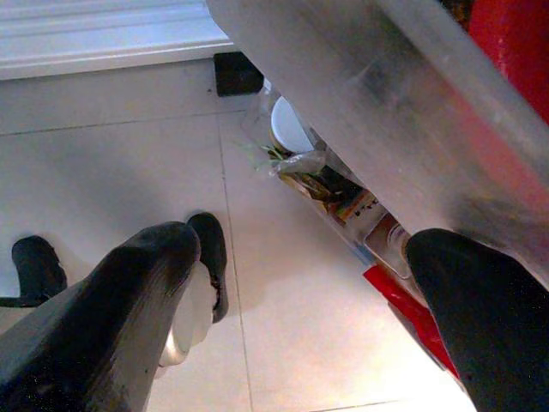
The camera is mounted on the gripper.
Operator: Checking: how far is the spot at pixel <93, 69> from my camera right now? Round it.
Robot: ~56 centimeters
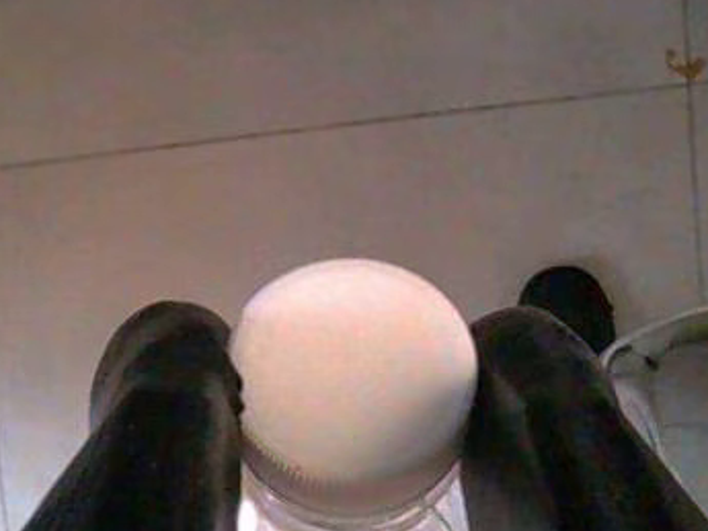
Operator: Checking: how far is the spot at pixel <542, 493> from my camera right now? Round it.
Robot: ~7 centimeters
